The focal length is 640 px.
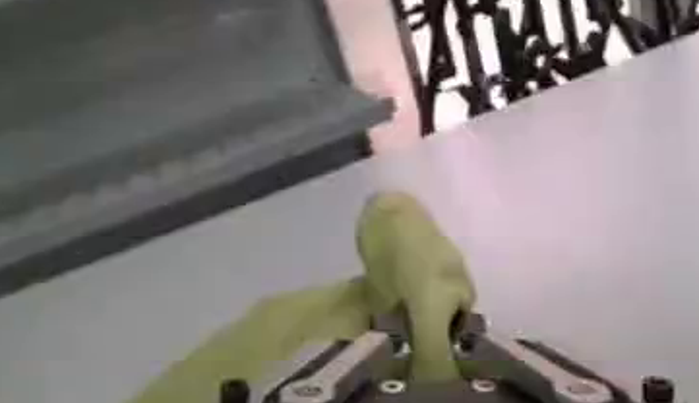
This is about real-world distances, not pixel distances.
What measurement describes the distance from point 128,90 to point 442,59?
67.9cm

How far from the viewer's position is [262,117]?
4.206 feet

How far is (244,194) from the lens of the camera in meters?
1.415

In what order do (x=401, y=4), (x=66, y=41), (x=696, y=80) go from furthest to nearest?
(x=66, y=41)
(x=401, y=4)
(x=696, y=80)

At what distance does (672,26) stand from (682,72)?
3.320ft

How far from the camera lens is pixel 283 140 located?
1.086 metres

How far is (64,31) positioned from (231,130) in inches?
15.38

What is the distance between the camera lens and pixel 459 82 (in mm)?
1457

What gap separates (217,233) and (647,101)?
393 mm

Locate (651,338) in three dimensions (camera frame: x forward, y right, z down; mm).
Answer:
(273, 131, 59)

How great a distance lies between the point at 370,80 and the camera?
1.500 meters

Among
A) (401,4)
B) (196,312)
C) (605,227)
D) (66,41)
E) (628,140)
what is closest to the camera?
(605,227)

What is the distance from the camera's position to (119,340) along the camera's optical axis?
0.428 m

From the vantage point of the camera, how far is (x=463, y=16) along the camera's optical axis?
126.0 centimetres

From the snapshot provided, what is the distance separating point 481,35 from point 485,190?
3.113 feet

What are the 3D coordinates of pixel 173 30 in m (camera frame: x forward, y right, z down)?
(1.333, -0.364, -0.357)

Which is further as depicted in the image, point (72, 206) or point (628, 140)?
point (72, 206)

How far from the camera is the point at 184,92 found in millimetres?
1370

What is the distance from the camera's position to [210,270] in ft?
1.599

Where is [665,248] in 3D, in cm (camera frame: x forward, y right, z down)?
(33.2, 16.9, 2.5)

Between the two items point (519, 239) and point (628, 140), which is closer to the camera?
point (519, 239)

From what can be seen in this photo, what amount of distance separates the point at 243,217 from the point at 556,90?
344 mm

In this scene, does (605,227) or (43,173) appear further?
(43,173)
